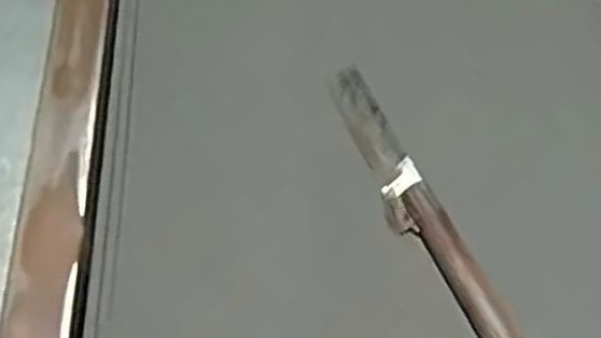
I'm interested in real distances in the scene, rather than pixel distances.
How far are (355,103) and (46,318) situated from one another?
24.6 cm

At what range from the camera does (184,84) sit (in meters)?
0.575

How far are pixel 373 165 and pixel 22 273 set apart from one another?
22.1 cm

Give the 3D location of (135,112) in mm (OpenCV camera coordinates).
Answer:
(-108, -37, 557)

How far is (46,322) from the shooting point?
44.8 centimetres

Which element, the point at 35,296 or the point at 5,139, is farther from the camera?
the point at 5,139

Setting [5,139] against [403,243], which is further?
[5,139]

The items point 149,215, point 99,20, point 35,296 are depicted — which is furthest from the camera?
point 99,20

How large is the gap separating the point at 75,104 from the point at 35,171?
0.055 meters

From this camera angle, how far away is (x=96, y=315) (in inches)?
18.26

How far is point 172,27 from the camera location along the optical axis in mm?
609

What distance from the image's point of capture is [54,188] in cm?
50.0

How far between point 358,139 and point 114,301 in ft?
0.620

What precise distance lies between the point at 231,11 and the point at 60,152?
17.6 centimetres

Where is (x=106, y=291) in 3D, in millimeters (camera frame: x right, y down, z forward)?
(-110, 69, 475)

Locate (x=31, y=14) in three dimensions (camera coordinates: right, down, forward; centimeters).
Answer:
(-22.4, -12.8, 71.4)

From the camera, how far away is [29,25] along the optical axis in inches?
27.82

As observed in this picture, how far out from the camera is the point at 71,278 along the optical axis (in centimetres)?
46.5

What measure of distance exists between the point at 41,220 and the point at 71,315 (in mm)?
64

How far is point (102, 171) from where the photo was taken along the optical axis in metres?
0.523

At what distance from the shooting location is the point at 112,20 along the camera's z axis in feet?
1.998

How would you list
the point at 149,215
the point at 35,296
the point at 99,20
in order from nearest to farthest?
the point at 35,296
the point at 149,215
the point at 99,20

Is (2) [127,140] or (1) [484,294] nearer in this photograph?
(1) [484,294]
